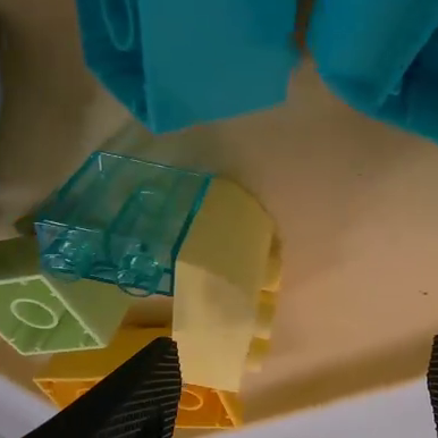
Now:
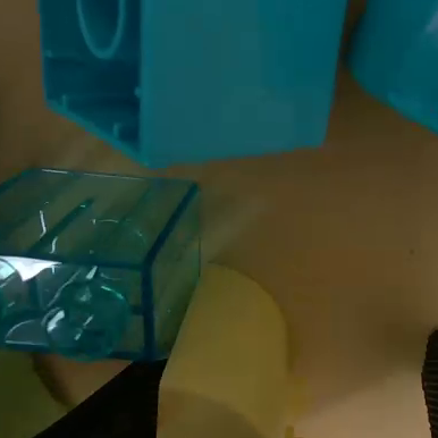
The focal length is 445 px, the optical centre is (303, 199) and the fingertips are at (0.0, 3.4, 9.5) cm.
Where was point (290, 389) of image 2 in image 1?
[270, 268]
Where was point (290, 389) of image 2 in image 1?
[270, 268]
